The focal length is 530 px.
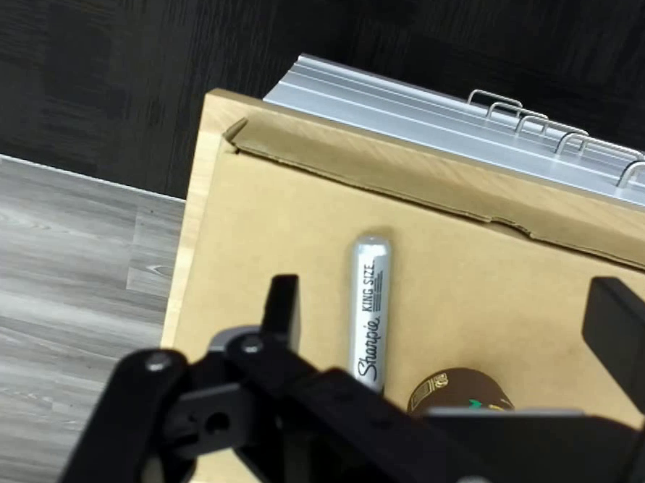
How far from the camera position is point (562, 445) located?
0.287 ft

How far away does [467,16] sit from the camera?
114.7 cm

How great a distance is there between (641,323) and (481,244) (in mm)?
162

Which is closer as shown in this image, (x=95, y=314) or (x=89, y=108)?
(x=89, y=108)

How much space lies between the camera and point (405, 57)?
1.178 m

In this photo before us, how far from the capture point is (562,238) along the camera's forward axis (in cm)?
30.1

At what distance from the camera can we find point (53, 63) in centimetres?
116.8

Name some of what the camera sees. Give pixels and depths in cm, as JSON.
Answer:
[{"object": "black marker", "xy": [370, 314], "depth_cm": 28.5}]

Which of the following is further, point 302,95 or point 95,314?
point 95,314

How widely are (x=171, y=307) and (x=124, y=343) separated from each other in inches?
45.05

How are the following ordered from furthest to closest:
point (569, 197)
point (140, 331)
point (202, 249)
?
point (140, 331)
point (569, 197)
point (202, 249)

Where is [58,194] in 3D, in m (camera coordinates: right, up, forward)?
(-0.617, 0.111, 1.276)

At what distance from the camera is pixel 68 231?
1.312 metres

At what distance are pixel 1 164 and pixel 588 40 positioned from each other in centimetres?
135.9

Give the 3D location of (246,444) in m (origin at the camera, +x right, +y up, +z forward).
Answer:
(-0.016, -0.044, 0.117)

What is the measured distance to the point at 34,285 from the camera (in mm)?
1370

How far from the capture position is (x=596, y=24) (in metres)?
1.152

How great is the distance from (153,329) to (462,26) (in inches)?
41.97
